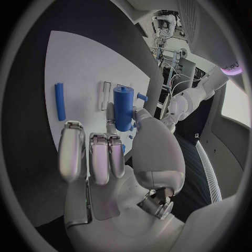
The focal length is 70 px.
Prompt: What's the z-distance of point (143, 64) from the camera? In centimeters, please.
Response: Around 24.4 cm

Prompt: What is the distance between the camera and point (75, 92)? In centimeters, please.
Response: Around 11.0 cm

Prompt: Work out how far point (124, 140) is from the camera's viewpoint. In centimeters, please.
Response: Around 33.3 cm

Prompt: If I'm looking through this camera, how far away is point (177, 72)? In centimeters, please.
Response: Around 101.6 cm

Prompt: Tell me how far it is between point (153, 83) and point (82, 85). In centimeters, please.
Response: Around 41.7 cm

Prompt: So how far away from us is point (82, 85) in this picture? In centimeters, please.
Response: Around 11.5 cm

